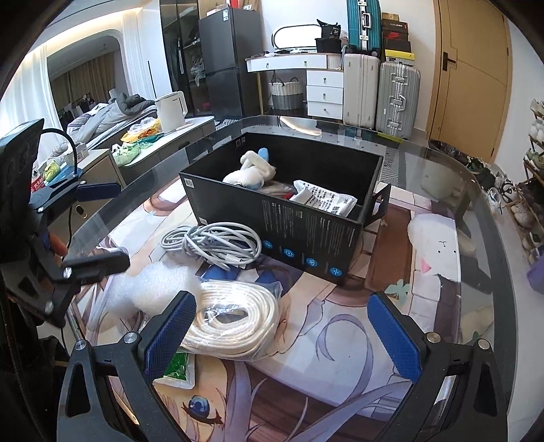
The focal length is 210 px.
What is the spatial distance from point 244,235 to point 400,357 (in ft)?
0.480

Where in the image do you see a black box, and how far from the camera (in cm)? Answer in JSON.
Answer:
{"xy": [306, 238], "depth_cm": 15.5}

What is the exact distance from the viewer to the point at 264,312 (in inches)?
5.61

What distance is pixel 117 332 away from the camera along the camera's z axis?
140 millimetres

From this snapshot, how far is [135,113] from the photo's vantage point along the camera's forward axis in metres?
1.265

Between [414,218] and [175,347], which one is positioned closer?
[175,347]

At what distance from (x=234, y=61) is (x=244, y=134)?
2177mm

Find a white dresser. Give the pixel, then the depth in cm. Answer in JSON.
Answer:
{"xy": [323, 88], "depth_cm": 150.9}

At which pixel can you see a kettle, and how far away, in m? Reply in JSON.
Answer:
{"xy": [170, 111], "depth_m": 0.863}

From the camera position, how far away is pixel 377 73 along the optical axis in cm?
118.3

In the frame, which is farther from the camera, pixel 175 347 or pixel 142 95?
pixel 142 95

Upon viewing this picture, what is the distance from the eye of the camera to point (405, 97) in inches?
46.57

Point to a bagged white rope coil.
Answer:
(235, 323)

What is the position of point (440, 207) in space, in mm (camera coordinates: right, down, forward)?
(235, -42, 243)

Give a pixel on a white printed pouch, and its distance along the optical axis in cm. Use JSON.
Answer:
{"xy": [323, 199], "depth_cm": 20.4}

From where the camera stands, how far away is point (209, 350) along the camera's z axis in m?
0.118

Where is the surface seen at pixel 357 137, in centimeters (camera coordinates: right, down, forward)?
(19.1, -25.0, 46.6)

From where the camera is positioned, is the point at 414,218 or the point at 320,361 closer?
the point at 320,361

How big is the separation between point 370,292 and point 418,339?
0.358 feet

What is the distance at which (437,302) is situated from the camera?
14.9 centimetres

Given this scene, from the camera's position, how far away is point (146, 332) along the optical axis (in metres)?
0.066

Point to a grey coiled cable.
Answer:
(214, 243)

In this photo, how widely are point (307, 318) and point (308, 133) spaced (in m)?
0.463
